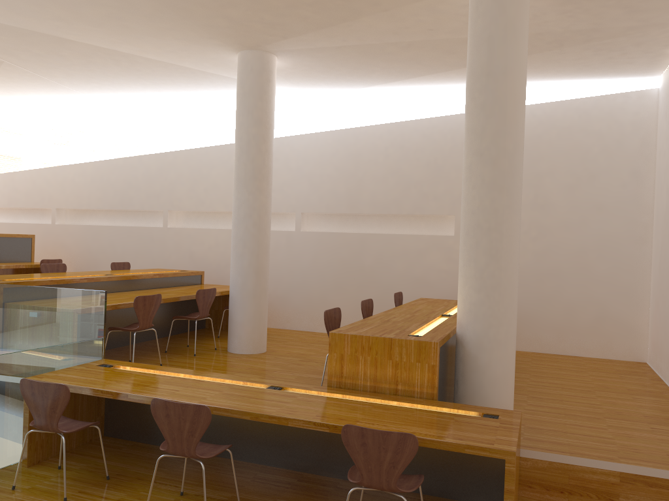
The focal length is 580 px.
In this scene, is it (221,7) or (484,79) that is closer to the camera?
(484,79)

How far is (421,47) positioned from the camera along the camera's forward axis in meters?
5.81

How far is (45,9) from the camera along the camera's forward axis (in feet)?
18.4

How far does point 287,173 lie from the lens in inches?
320

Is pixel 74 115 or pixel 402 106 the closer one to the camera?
pixel 402 106

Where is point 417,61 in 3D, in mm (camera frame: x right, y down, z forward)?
(896, -2033, 6229)

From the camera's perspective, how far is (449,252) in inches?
290

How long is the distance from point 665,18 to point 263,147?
3.86 meters

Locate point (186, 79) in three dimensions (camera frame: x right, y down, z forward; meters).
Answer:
(-1.94, -2.24, 7.61)

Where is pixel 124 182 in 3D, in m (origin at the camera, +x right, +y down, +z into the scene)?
(-3.29, -1.06, 9.08)

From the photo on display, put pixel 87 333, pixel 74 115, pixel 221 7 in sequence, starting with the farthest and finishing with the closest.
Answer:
pixel 74 115, pixel 221 7, pixel 87 333

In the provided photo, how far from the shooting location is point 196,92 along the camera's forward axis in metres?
8.09

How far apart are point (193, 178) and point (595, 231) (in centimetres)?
555

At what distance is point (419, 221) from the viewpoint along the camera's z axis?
25.3 ft

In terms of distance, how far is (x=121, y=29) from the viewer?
597 cm

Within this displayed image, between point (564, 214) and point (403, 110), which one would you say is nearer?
point (564, 214)

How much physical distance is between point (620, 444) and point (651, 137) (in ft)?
13.8

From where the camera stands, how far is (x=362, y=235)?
7747 mm

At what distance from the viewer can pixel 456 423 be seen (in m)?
3.27

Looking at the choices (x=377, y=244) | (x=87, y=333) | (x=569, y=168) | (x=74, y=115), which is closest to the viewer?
(x=87, y=333)

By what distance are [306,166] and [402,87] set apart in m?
1.70

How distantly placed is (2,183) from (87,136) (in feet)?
6.15

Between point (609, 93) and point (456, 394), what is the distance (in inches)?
180
